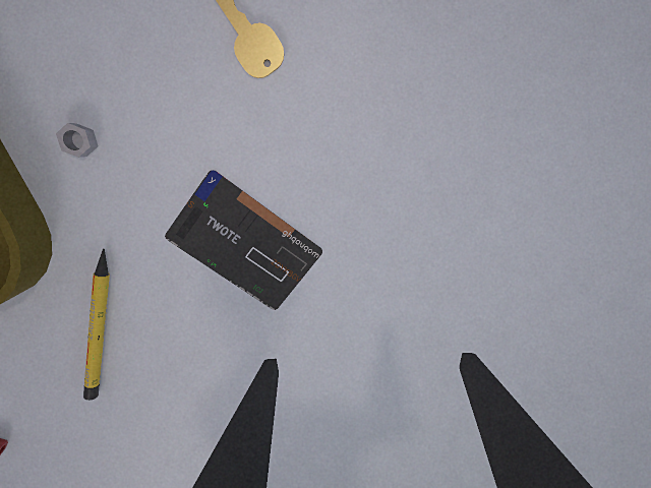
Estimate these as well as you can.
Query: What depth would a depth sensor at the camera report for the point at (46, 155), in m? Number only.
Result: 0.21
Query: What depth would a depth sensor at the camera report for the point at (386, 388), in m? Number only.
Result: 0.27
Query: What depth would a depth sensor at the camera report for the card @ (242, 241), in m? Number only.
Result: 0.23
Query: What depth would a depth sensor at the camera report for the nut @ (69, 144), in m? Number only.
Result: 0.21
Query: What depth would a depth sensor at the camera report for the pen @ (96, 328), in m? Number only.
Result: 0.23
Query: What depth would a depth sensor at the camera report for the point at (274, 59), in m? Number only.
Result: 0.20
